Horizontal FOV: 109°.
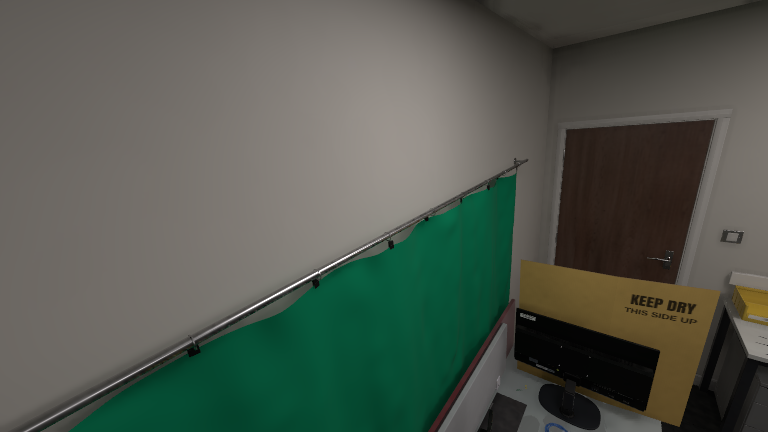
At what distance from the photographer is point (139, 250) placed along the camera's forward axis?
1.362ft

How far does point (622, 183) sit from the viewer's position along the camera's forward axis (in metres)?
2.102

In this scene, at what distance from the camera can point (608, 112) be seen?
6.670 feet

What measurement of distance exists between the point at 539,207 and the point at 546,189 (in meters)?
0.169

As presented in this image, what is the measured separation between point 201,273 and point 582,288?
148.2 cm

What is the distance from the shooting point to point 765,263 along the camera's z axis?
176.3cm

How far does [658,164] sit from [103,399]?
2.871m

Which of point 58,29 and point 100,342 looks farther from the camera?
point 100,342

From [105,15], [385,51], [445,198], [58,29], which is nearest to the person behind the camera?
[58,29]

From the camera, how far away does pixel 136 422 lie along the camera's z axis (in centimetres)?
40.7

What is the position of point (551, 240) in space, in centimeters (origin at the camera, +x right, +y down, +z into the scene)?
(153.1, 22.4, 253.0)

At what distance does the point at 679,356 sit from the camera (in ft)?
3.792

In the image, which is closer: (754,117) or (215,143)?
(215,143)

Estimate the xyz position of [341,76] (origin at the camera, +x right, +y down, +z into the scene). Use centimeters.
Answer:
(-10.1, -33.1, 65.7)

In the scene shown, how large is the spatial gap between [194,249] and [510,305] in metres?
1.665

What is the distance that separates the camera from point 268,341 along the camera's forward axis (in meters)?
0.543

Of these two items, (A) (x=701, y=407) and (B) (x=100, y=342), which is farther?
(A) (x=701, y=407)

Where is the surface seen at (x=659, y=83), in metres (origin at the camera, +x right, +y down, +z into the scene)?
(1.820, -0.875, 1.829)

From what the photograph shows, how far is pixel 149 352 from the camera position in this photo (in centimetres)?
43.9

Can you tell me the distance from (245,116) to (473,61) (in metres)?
1.018

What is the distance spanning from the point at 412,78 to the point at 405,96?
6.8cm

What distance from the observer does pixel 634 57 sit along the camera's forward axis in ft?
6.126

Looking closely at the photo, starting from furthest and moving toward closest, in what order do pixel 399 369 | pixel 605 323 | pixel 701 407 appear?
1. pixel 701 407
2. pixel 605 323
3. pixel 399 369
